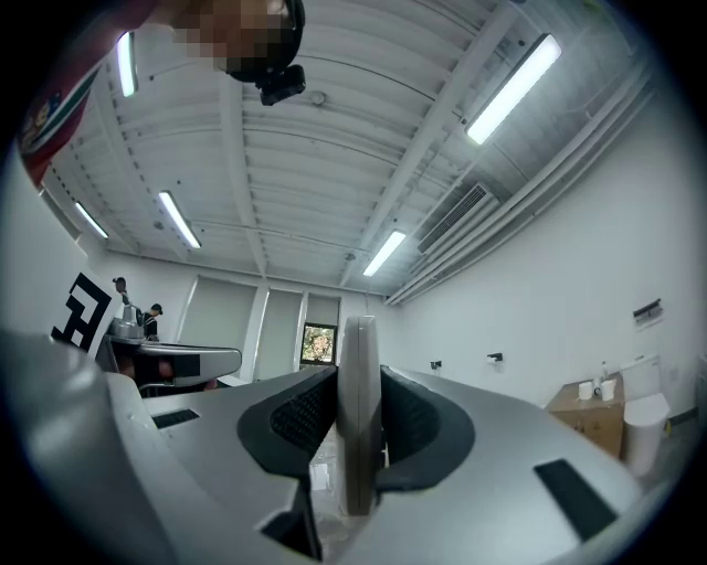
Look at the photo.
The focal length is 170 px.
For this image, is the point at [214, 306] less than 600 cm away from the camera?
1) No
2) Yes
2)
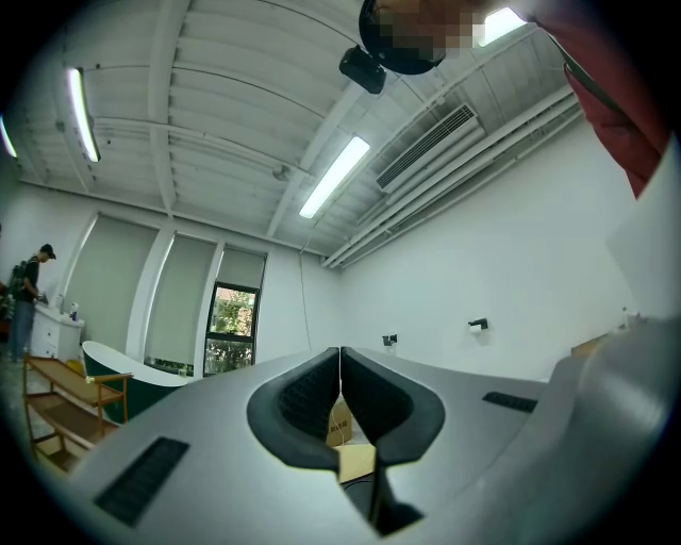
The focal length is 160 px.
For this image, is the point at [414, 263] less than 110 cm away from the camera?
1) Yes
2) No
2)
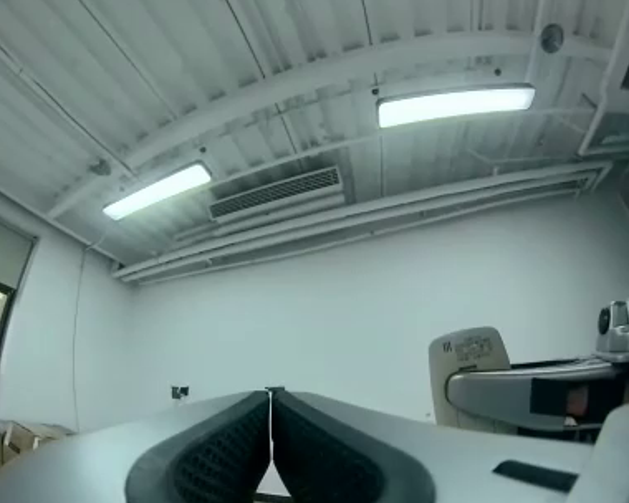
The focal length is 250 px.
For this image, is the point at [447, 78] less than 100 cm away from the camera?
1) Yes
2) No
2)
